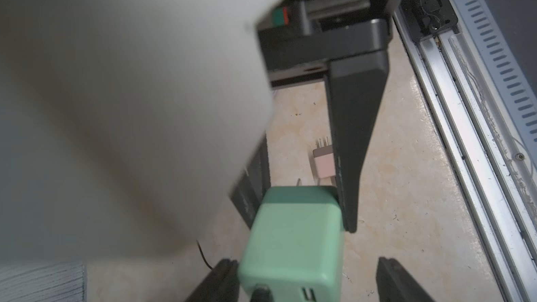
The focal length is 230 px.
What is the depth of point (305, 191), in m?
0.11
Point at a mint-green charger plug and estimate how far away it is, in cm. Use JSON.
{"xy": [292, 260], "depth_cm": 8.7}
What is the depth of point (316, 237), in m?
0.09
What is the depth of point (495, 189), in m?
0.31
